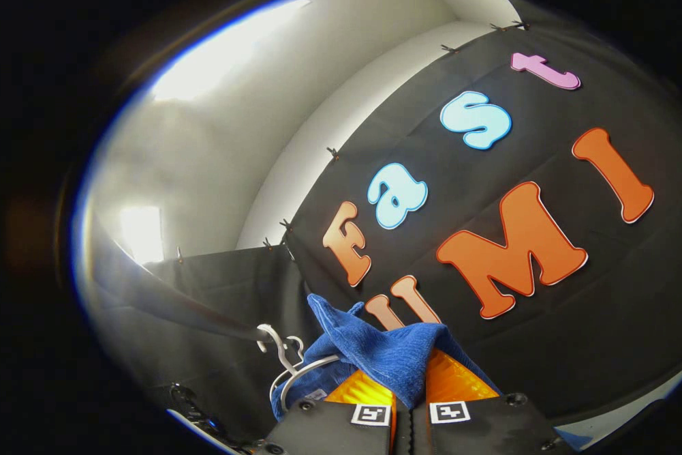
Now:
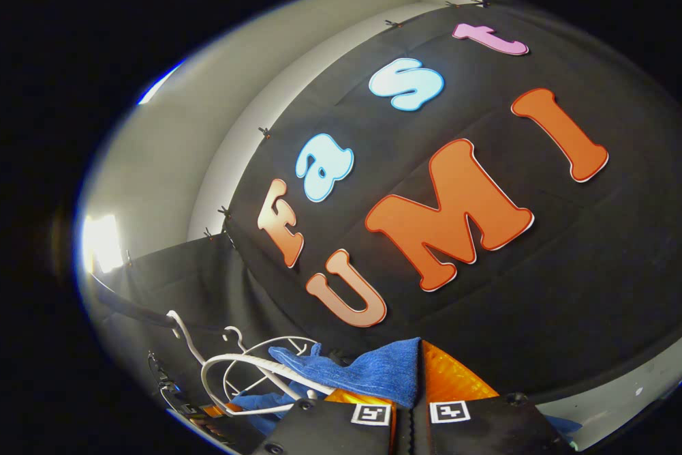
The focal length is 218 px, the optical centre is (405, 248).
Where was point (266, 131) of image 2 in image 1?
[335, 152]
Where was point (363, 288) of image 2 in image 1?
[424, 312]
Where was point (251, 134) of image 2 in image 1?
[315, 150]
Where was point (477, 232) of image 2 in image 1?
[537, 268]
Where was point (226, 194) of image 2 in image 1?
[288, 208]
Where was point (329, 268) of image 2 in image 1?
[394, 291]
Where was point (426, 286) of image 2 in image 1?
[485, 314]
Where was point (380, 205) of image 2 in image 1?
[452, 239]
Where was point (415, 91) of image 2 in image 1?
[486, 128]
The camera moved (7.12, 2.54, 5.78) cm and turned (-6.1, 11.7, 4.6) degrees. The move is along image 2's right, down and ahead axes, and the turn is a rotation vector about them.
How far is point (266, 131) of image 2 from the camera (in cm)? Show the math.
Match in image 1: (335, 152)
Lens distortion: too large to triangulate
Depth ≈ 69.7 cm
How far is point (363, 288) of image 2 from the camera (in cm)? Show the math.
Match in image 1: (424, 312)
Lens distortion: too large to triangulate
Depth ≈ 69.4 cm
